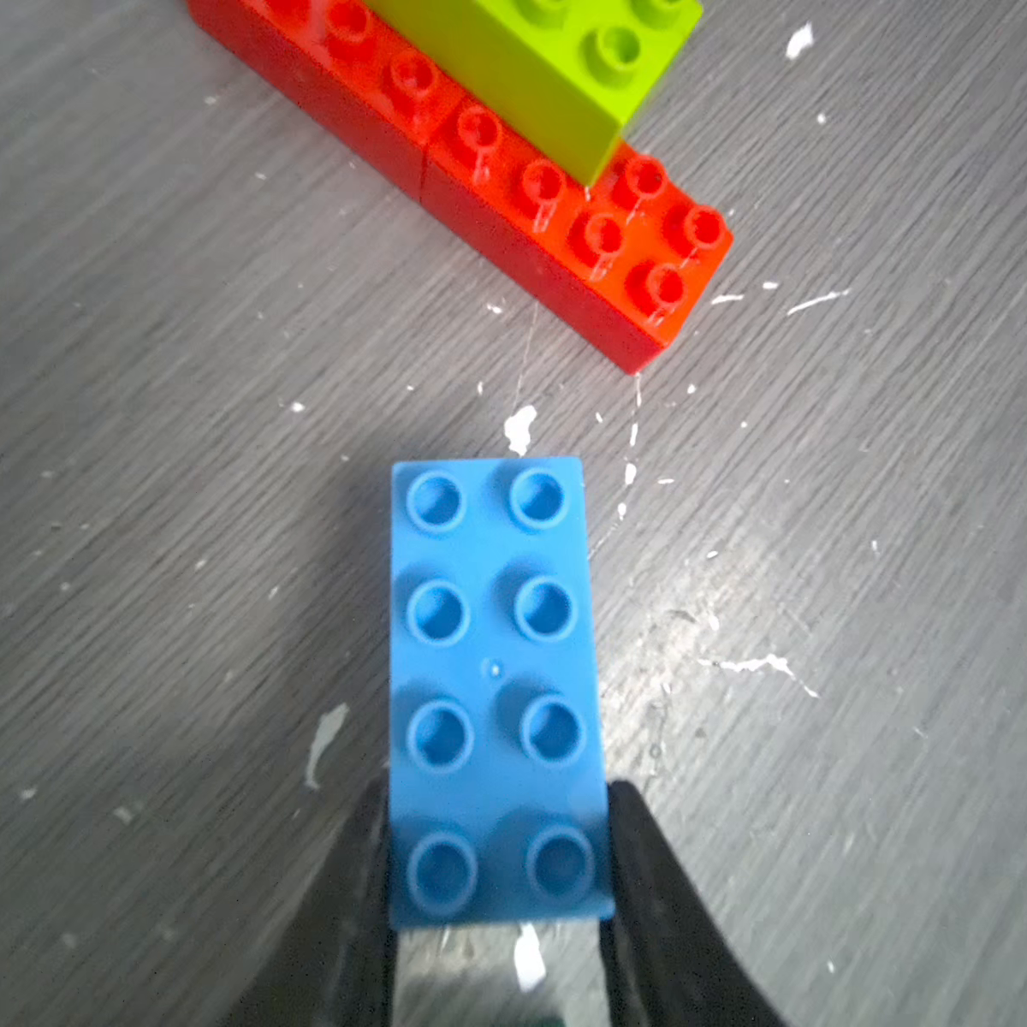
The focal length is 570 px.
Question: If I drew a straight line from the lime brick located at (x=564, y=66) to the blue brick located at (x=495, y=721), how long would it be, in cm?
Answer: approximately 11 cm

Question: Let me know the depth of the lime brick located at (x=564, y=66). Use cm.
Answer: approximately 11 cm

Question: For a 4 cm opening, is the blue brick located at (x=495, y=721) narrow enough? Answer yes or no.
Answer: yes

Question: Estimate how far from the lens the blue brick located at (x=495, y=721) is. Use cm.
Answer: approximately 8 cm

